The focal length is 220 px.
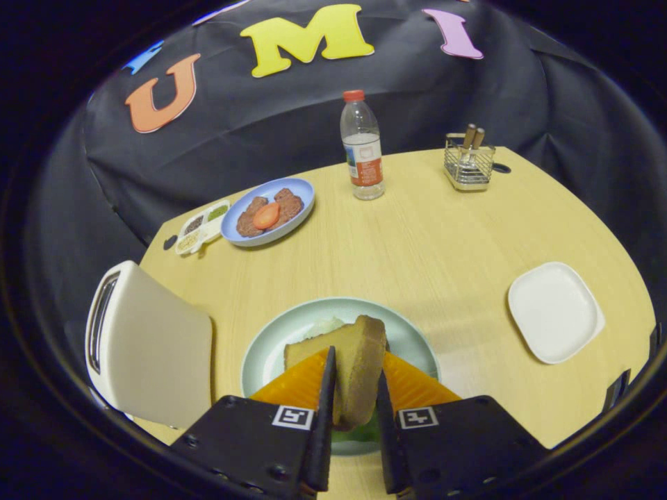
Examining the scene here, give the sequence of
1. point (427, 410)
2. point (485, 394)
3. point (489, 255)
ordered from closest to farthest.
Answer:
point (427, 410) < point (485, 394) < point (489, 255)

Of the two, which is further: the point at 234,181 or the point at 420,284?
the point at 234,181

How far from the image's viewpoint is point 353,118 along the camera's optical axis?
290mm

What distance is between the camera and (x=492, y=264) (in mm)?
248

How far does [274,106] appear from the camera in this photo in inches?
19.93

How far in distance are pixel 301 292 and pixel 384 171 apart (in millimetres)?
378

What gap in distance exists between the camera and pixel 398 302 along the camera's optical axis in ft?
0.815

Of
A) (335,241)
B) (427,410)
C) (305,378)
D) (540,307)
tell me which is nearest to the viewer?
(427,410)

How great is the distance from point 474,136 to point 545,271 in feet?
0.821

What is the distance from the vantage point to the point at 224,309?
0.984ft

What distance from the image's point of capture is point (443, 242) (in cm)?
30.2

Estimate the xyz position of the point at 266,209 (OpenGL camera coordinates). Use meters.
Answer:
(-0.135, 0.092, -0.426)

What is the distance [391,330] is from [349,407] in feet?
0.457

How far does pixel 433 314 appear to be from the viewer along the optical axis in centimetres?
22.4

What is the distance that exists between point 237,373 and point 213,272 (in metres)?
0.225

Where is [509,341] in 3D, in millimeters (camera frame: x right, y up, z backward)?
(188, -115, -165)

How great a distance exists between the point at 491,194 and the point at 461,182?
2.96 inches

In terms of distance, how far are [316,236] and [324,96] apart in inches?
19.63

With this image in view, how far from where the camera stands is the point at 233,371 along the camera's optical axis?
8.56 inches

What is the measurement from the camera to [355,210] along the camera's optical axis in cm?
40.8

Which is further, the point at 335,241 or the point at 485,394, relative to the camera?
the point at 335,241

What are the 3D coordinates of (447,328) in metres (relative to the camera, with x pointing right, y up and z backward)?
(0.121, -0.098, -0.206)

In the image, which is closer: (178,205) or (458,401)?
(458,401)
